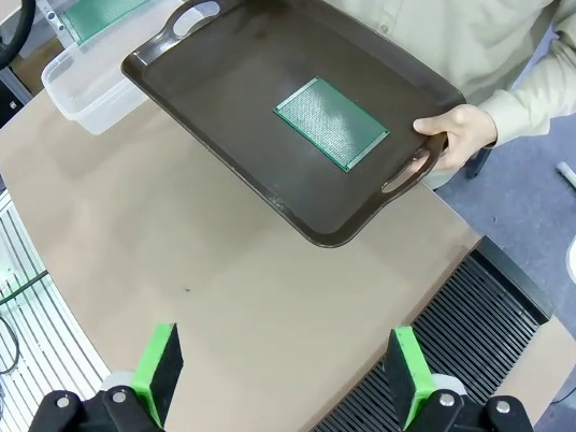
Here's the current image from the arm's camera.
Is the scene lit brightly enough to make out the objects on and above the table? Yes, the scene is brightly and fairly evenly lit, so the objects are easy to make out.
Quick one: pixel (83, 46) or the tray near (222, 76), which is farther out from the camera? pixel (83, 46)
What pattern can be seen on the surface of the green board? It is covered in a regular grid of tiny dots or holes.
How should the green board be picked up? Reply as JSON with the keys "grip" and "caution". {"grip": "hold it gently by its edges", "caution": "avoid bending it or pressing on its face"}
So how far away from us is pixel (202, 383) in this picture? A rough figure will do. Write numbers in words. fifty-four centimetres
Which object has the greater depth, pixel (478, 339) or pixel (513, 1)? pixel (478, 339)
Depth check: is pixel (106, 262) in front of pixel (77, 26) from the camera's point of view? nope
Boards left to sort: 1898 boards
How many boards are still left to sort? There are 1898 boards left to sort.
